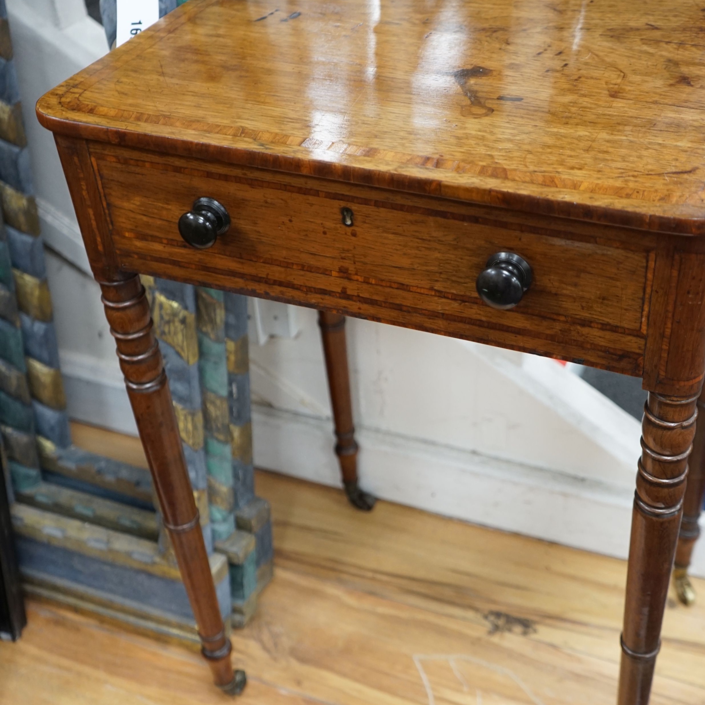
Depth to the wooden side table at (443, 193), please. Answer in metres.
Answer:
About 1.059 m
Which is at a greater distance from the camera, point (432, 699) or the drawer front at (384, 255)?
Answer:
Point (432, 699)
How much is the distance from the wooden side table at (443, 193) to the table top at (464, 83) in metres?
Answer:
About 0.137 m
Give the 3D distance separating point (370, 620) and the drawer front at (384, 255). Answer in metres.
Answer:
About 0.636 m
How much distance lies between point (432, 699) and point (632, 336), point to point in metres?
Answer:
About 0.607 m
